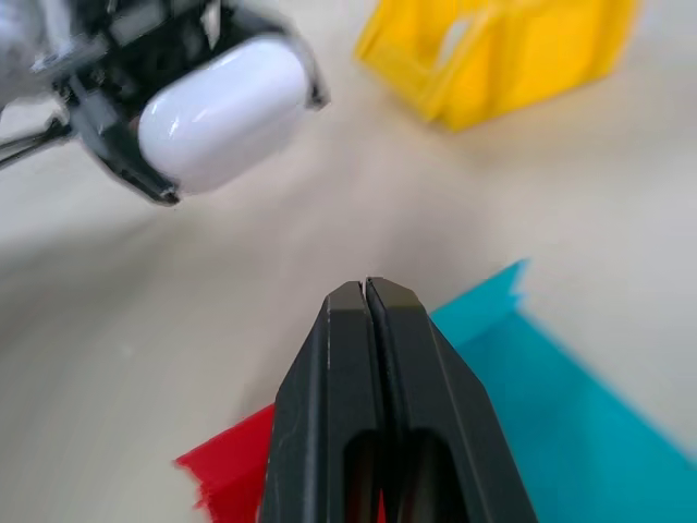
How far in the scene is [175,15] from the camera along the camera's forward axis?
6.56 inches

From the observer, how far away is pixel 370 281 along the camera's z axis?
0.310 feet

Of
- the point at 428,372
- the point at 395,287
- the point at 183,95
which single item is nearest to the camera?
the point at 428,372

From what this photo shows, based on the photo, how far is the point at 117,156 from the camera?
0.139 meters

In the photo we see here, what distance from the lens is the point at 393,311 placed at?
74 millimetres

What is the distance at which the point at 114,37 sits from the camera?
0.160 meters

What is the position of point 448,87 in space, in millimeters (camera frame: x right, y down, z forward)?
(69, -110, 273)

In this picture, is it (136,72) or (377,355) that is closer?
(377,355)

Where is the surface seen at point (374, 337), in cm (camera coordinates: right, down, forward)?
(0.6, 1.3, 7.2)

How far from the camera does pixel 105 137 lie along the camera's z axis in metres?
0.139

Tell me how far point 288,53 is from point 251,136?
2.8 cm

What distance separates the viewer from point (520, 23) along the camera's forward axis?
26.1 cm

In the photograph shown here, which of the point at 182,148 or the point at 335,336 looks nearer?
the point at 335,336

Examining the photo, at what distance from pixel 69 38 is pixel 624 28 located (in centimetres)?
33.9

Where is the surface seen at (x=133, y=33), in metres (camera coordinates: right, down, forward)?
(-0.078, -0.086, 0.161)

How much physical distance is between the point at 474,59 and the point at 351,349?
0.255 m

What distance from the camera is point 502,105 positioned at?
0.303 m

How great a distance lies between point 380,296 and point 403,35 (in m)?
0.336

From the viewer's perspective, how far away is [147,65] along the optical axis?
0.555 ft

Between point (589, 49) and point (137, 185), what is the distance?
31.7 cm

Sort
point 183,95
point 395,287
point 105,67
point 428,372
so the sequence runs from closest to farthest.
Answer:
point 428,372
point 395,287
point 183,95
point 105,67

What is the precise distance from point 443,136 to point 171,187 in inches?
9.06

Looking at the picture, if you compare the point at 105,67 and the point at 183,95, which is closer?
the point at 183,95
